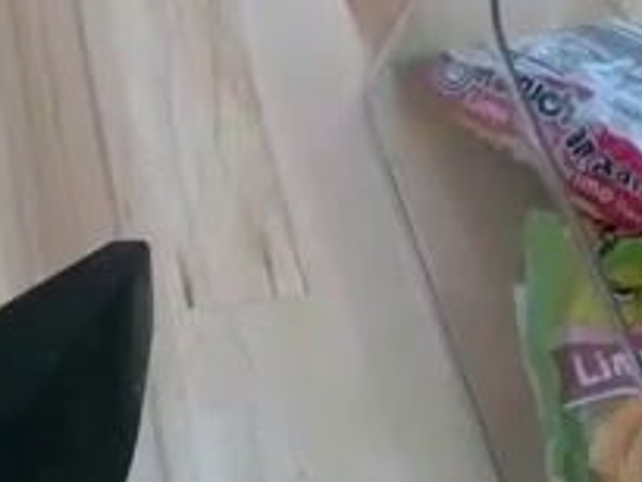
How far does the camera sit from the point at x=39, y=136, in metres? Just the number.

0.30

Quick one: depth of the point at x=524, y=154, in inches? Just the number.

12

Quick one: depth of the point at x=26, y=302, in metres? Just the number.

0.09

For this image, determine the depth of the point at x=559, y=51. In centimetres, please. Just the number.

33

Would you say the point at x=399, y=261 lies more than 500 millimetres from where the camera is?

No.

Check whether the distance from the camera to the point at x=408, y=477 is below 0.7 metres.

Yes.

